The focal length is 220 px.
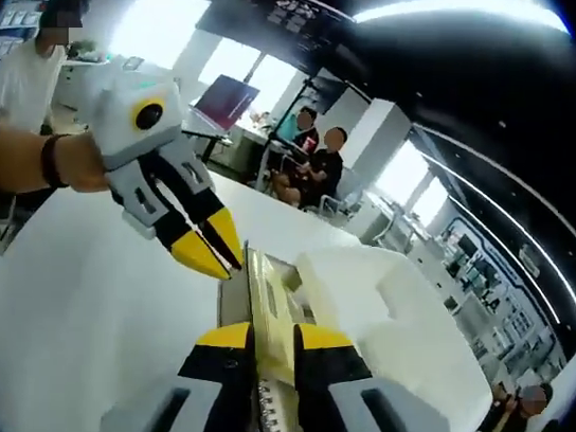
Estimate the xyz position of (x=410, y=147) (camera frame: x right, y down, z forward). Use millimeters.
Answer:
(2694, -1496, 4221)

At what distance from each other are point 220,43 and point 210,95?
11.626 ft

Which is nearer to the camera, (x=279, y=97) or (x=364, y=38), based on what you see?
(x=364, y=38)

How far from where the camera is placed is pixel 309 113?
6.112 ft

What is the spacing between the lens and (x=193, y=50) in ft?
9.917

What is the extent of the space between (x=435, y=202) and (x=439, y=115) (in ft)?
9.206

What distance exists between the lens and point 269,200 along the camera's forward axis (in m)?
0.871

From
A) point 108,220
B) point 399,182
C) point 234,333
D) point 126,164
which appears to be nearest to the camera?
point 234,333

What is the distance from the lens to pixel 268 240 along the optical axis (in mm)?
624

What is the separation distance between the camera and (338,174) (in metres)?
2.229

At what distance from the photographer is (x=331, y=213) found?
2436 millimetres

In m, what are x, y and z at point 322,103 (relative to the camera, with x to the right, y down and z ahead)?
(0.291, -0.919, 1.648)

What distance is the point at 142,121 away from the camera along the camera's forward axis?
4.92 inches

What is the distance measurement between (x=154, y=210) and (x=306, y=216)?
83.5 centimetres

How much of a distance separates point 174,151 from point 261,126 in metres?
2.652

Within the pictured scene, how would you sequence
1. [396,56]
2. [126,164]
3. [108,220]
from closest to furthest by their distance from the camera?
[126,164], [108,220], [396,56]

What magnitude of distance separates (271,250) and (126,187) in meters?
0.477

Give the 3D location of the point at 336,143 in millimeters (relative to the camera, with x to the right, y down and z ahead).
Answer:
(506, -753, 2207)

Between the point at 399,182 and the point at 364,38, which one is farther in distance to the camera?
the point at 399,182

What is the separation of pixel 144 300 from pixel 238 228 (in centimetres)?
34.3

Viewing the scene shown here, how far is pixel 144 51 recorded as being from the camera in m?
2.648

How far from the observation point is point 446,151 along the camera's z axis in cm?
352.7

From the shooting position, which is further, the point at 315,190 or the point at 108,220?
the point at 315,190
